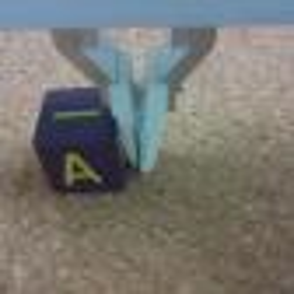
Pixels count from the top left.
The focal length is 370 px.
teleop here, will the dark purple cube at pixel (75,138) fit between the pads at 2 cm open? no
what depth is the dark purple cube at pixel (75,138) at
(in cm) 14.7
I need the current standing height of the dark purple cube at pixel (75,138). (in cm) 4.1
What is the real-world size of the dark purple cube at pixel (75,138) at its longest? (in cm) 4.6
